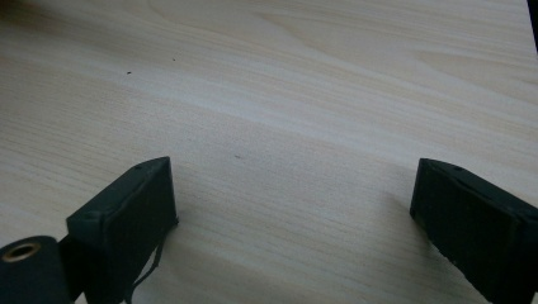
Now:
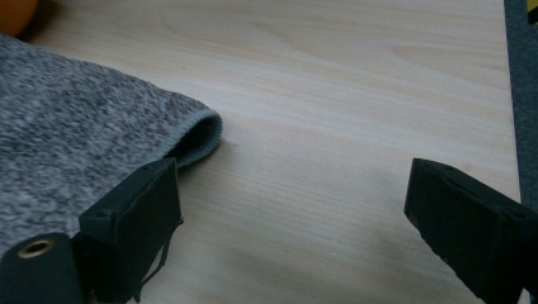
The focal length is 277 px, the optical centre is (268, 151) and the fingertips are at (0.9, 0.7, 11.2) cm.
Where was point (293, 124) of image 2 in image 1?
[307, 134]
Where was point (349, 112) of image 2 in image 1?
[372, 123]
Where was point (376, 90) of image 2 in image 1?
[401, 99]
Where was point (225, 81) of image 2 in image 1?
[224, 78]
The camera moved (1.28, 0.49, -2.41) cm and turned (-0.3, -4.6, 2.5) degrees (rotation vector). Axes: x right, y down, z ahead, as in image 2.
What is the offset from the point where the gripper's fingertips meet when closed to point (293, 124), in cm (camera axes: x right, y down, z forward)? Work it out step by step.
Match in image 1: (307, 134)
Lens distortion: small
With the camera's turn undone = (307, 134) rotated by (0.3, 4.6, -2.5) degrees = (329, 130)
Shift in x = 329 - 293 = 36 px
Pixels from centre = 329 - 268 = 61 px
Depth = (focal length × move right - pixels from centre × move ahead) / shift = (277 × 1.28 - 61 × (-2.41)) / 36 = (354.56 - (-147.01)) / 36 = 501.57 / 36 = 13.9 cm
Right of the camera = (x - centre x) × depth / focal length = (293 - 268) × 13.9 / 277 = 1.3 cm
Down from the camera = (y - centre y) × depth / focal length = (124 - 151) × 13.9 / 277 = -1.4 cm
From the fingertips = (right, down, depth) - fingertips = (1.3, -1.4, 13.9) - (0.9, 0.7, 11.2) = (0.4, -2.1, 2.7) cm
Between the fingers? no
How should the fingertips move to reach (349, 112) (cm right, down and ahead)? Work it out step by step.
Match in image 1: (372, 123)
Lens distortion: small
With the camera's turn undone = (372, 123) rotated by (0.3, 4.6, -2.5) degrees = (397, 115)
Shift in x = 397 - 349 = 48 px
Pixels from centre = 397 - 268 = 129 px
Depth = (focal length × move right - pixels from centre × move ahead) / shift = (277 × 1.28 - 129 × (-2.41)) / 48 = (354.56 - (-310.89)) / 48 = 665.45 / 48 = 13.9 cm
Right of the camera = (x - centre x) × depth / focal length = (349 - 268) × 13.9 / 277 = 4.1 cm
Down from the camera = (y - centre y) × depth / focal length = (112 - 151) × 13.9 / 277 = -2.0 cm
From the fingertips = (right, down, depth) - fingertips = (4.1, -2.0, 13.9) - (0.9, 0.7, 11.2) = (3.2, -2.7, 2.7) cm
Between the fingers? no
